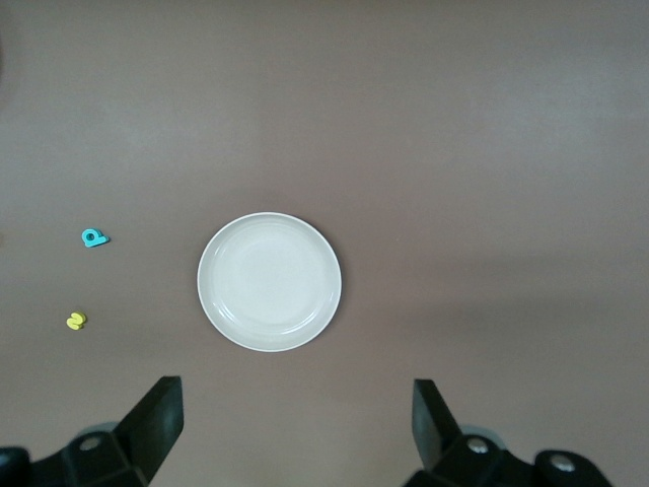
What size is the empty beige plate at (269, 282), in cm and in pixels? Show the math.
True size ~ 20.1 cm
Opposite edges: (197, 282), (342, 282)
Size in the image = 342 - 197 = 145 px
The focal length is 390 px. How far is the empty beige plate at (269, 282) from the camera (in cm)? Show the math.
Depth = focal length * true size / size in the image = 390 * 20.1 / 145 = 54.1 cm
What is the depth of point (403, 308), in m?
0.570
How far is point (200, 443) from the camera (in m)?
0.607
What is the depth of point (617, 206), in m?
0.545
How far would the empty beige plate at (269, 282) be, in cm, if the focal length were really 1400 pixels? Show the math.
Depth = focal length * true size / size in the image = 1400 * 20.1 / 145 = 194.1 cm
